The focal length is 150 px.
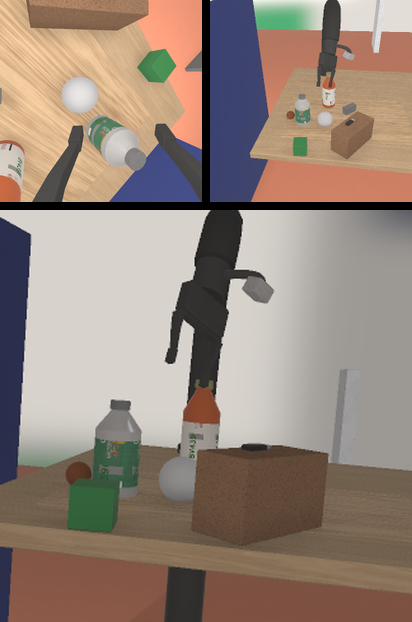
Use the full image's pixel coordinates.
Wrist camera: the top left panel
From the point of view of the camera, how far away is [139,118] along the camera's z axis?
15.31 inches

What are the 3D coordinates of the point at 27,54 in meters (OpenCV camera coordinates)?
(-0.127, -0.081, 0.266)

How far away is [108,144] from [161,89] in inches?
9.54

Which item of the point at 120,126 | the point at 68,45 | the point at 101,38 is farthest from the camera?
the point at 101,38

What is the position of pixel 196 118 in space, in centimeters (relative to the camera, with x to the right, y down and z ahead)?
(108.0, 20.2, 171.9)

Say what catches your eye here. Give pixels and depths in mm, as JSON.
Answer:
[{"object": "ball", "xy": [79, 94], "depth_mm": 248}, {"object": "bottle", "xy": [116, 143], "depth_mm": 242}]

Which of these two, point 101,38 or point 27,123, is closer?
point 27,123

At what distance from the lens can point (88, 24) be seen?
0.266 meters

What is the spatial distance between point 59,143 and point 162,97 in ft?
0.940

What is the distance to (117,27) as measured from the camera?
29.7 cm

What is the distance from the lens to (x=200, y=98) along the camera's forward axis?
5.534 ft

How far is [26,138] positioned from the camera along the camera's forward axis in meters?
0.288

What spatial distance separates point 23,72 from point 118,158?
216 mm

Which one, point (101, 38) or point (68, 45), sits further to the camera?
point (101, 38)

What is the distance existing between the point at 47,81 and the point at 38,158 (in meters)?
0.153

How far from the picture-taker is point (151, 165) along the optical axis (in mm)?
663

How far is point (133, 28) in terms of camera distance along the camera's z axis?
0.342 meters

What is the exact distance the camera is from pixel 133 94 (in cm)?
37.0
